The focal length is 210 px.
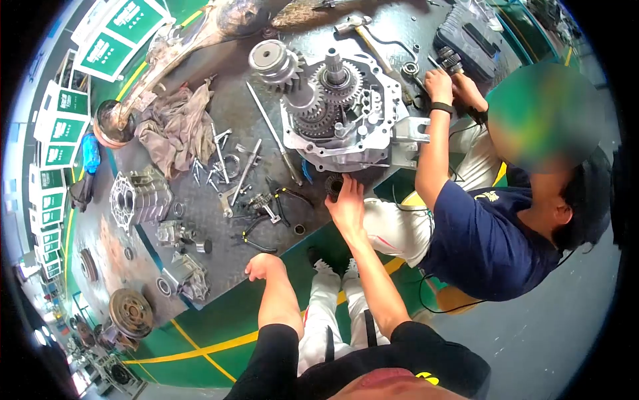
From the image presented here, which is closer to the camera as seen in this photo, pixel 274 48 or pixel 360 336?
pixel 274 48

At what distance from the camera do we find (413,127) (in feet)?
1.103

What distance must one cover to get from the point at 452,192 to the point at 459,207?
4.6cm

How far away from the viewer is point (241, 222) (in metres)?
0.631

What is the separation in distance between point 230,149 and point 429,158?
580mm

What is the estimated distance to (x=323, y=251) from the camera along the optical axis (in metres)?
1.286

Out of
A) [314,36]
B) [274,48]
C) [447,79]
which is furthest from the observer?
[314,36]

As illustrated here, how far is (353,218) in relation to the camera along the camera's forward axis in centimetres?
49.1

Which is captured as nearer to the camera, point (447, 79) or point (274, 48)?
point (274, 48)

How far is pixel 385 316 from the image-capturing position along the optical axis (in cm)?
38.7

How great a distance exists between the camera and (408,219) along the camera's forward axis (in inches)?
23.21

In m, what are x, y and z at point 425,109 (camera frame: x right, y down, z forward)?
(0.359, -0.291, 0.553)

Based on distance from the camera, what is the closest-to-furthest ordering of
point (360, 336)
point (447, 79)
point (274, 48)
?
1. point (274, 48)
2. point (447, 79)
3. point (360, 336)

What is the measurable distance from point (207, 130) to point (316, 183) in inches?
16.17

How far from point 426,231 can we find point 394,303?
347mm

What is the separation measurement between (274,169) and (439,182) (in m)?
0.456

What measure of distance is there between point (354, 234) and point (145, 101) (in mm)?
873

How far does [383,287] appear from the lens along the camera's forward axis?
41.7 cm

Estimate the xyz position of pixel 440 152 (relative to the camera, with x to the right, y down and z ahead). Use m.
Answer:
(0.304, -0.112, 0.425)

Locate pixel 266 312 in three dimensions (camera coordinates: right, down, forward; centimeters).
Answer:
(-10.0, 23.1, 36.2)

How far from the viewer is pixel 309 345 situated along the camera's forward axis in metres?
0.595

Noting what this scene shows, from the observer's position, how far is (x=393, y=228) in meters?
0.557
